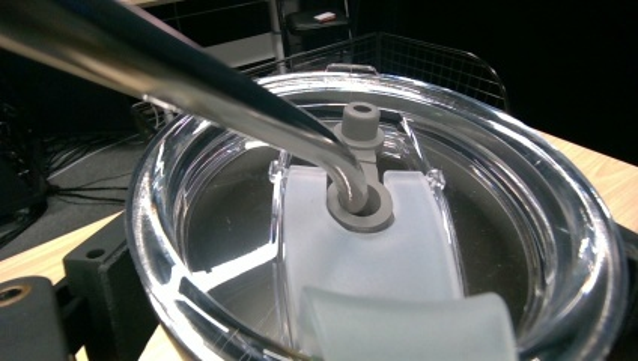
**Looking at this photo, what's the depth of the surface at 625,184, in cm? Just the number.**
41.9

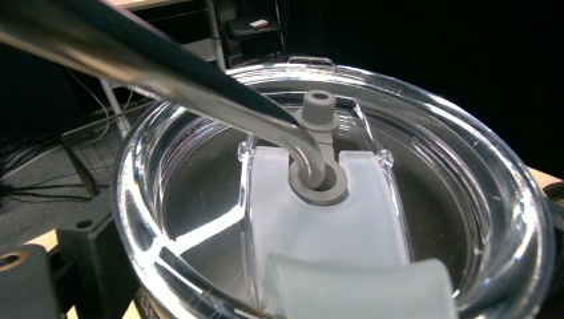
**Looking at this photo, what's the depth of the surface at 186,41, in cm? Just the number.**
187.0

